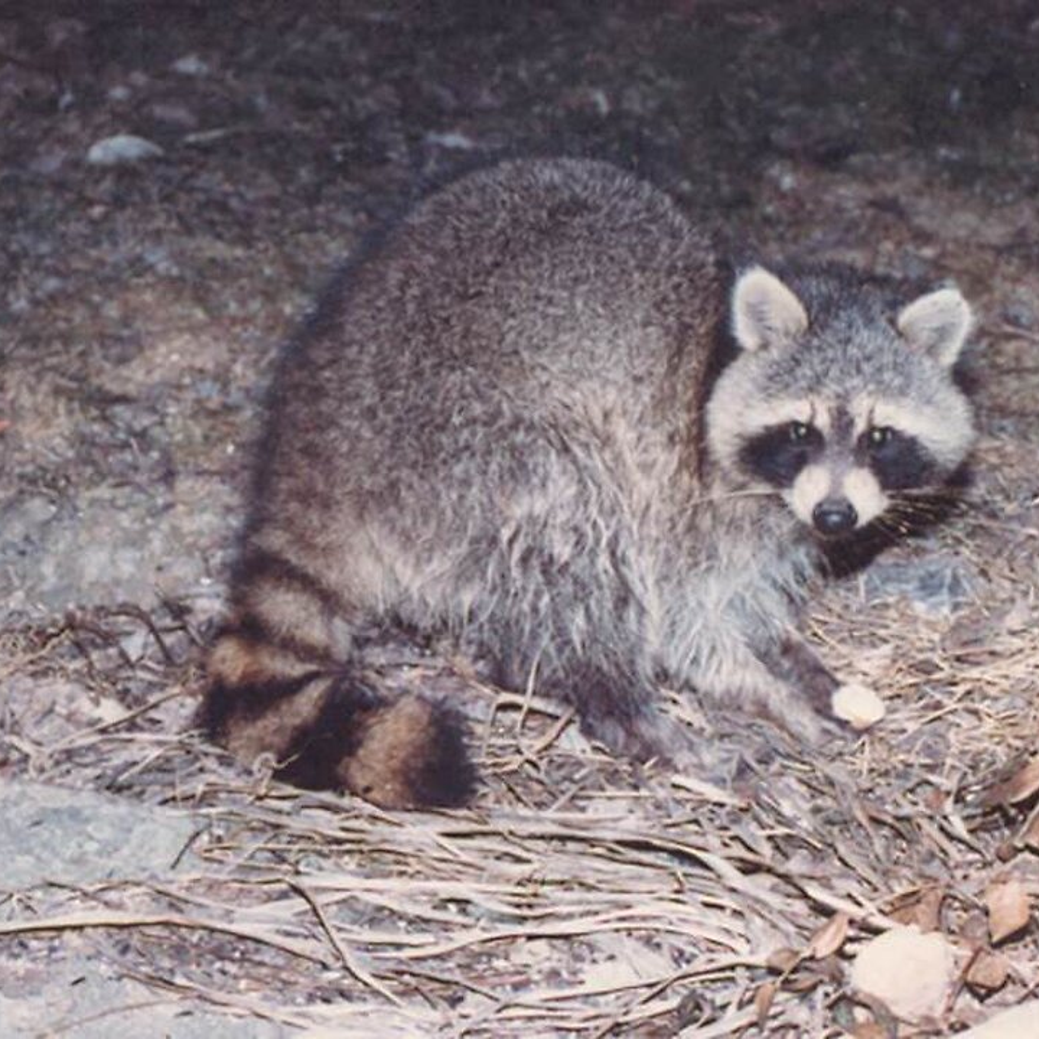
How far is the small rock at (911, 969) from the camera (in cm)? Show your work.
Endpoints: (855, 952), (949, 1002)
Real span: about 15.2 cm
Span in pixels = sqrt((949 - 855)^2 + (1002 - 952)^2) = 106 px
Focal length: about 1810 px
Depth = focal length * real span / span in pixels = 1810 * 15.2 / 106 = 259.5 cm
